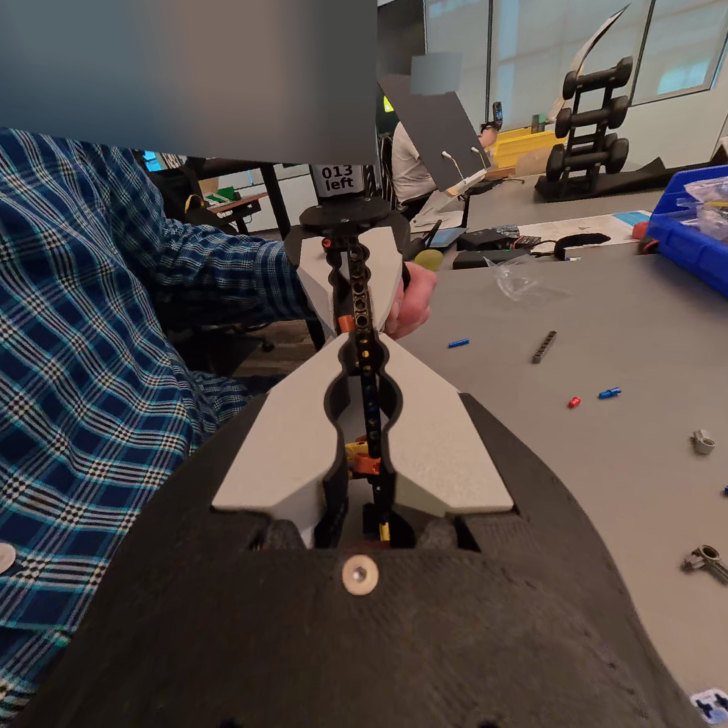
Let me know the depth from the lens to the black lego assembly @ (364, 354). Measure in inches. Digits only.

5.3

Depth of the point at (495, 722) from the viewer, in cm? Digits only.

3.7

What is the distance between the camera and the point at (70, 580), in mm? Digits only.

128

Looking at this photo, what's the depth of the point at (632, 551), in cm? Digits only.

16.4

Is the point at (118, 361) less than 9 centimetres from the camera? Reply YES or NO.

NO

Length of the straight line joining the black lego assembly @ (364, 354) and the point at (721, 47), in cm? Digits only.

567.1

